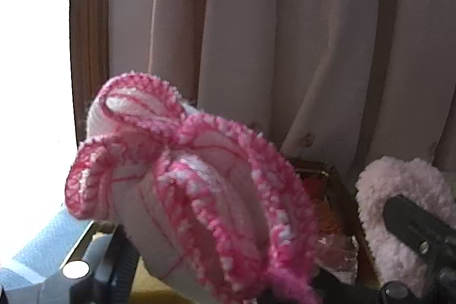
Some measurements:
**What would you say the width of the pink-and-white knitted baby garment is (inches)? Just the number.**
1.9

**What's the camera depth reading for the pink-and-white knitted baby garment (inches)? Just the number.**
2.8

